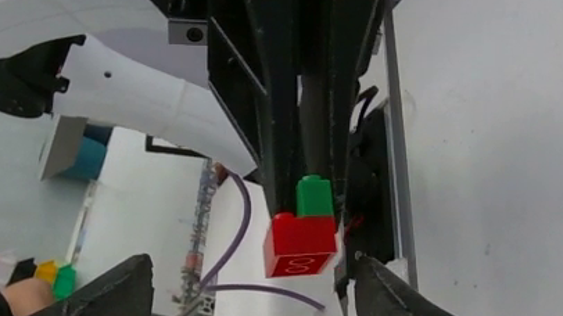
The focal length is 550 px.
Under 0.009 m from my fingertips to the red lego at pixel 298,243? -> No.
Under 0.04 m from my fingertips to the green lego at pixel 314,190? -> Yes.
